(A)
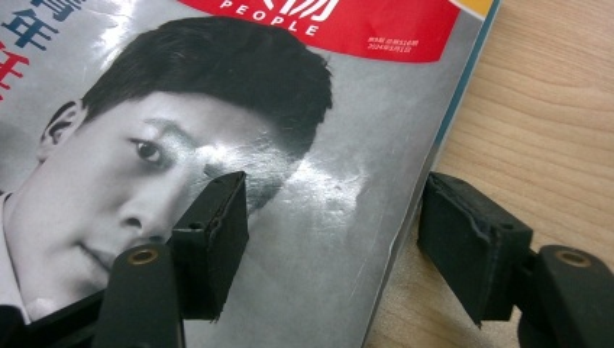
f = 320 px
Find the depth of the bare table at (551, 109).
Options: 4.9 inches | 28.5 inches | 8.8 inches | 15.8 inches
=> 4.9 inches
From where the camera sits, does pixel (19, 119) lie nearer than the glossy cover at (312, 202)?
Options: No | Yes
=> No
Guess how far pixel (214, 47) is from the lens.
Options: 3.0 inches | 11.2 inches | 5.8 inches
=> 5.8 inches
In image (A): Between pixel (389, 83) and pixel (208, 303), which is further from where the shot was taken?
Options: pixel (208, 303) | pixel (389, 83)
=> pixel (389, 83)
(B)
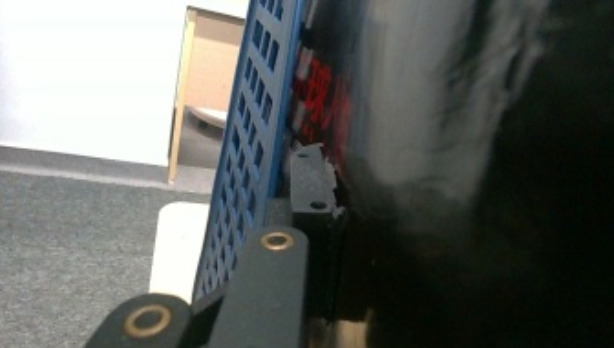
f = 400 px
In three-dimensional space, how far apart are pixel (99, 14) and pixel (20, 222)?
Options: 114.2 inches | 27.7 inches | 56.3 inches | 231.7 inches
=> 27.7 inches
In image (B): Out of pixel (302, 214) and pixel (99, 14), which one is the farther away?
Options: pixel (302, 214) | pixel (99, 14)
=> pixel (99, 14)
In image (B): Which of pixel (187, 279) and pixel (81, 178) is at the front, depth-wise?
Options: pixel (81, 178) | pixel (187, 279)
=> pixel (187, 279)
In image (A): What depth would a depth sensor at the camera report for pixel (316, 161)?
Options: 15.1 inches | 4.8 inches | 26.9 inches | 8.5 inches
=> 4.8 inches
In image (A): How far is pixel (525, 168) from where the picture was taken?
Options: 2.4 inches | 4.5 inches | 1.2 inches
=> 4.5 inches
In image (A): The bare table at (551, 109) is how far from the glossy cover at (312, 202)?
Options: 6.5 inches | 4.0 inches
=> 4.0 inches
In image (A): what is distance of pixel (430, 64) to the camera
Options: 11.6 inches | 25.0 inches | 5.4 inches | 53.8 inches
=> 5.4 inches
